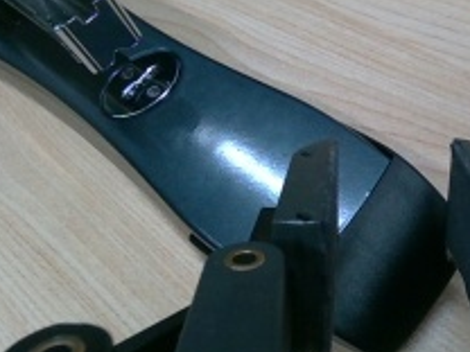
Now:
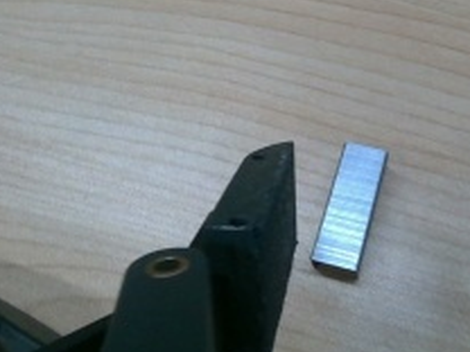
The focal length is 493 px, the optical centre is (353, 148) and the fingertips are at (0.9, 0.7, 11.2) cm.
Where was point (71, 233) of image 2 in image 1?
[420, 114]
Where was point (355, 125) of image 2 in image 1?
out of view
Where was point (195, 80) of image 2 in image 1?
out of view
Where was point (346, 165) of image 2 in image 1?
out of view
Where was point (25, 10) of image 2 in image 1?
out of view
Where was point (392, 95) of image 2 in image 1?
out of view
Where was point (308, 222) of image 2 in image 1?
out of view
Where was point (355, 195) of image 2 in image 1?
out of view
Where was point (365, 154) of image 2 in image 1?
out of view
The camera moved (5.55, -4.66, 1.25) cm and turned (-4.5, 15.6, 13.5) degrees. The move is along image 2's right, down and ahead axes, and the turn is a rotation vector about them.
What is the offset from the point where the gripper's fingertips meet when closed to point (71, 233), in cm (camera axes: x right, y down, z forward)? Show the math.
Same point in image 1: (420, 114)
Lens distortion: small
Corrected for the turn = (420, 114) rotated by (4.5, -15.6, -13.5) degrees = (272, 76)
Parallax in x = 272 - 71 = 201 px
Pixels from centre = 272 - 353 = -81 px
Depth = (focal length × move right - pixels from centre × move ahead) / parallax = (493 × 5.55 - (-81) × 1.25) / 201 = (2736.15 - (-101.25)) / 201 = 2837.4 / 201 = 14.1 cm
Right of the camera ≈ -8.2 cm
Down from the camera ≈ 2.5 cm
From the fingertips = (right, down, depth) - fingertips = (-8.2, 2.5, 14.1) - (0.9, 0.7, 11.2) = (-9.1, 1.8, 2.9) cm
Would the fingertips close on that exact spot? no
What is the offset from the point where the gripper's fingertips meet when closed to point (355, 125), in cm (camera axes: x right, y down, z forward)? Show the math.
Same point in image 1: out of view, so can't triangulate
Depth by eye ≈ 15.3 cm
Right of the camera = (x - centre x) × depth / focal length = (355 - 353) × 15.3 / 493 = 0.1 cm
Down from the camera = (y - centre y) × depth / focal length = (125 - 148) × 15.3 / 493 = -0.7 cm
From the fingertips = (right, down, depth) - fingertips = (0.1, -0.7, 15.3) - (0.9, 0.7, 11.2) = (-0.8, -1.4, 4.1) cm
Would the fingertips close on that exact spot? no
